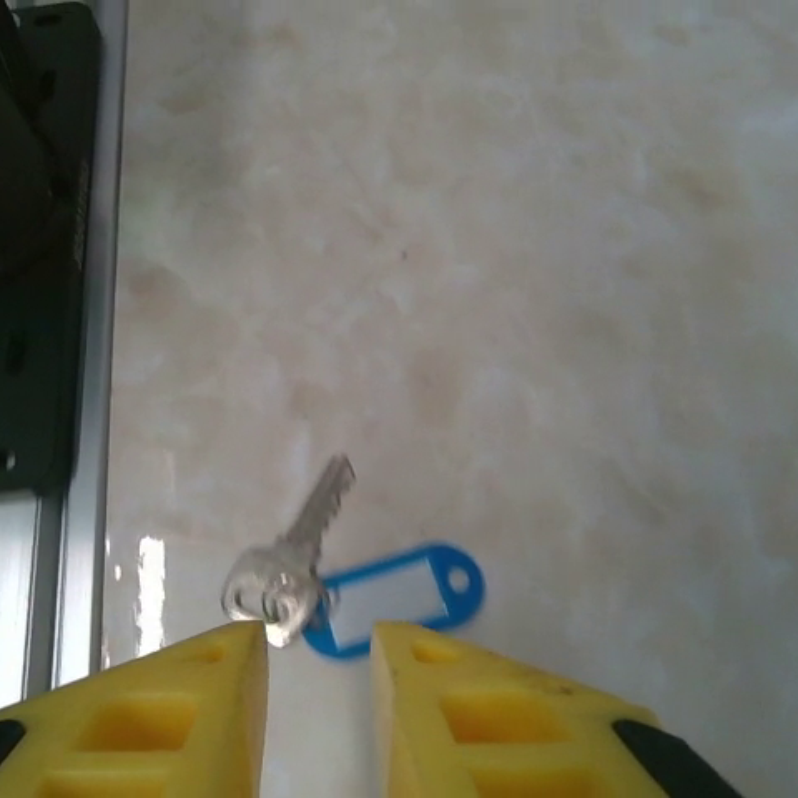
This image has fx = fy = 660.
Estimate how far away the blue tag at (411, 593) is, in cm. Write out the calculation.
Physical size: about 4.8 cm
Endpoints: (308, 625), (481, 573)
Apparent size = sqrt((481 - 308)^2 + (625 - 573)^2) = 181 px
Depth = focal length * physical size / apparent size = 660 * 4.8 / 181 = 17.5 cm
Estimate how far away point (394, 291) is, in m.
0.206
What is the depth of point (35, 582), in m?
0.183
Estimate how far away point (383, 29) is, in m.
0.249
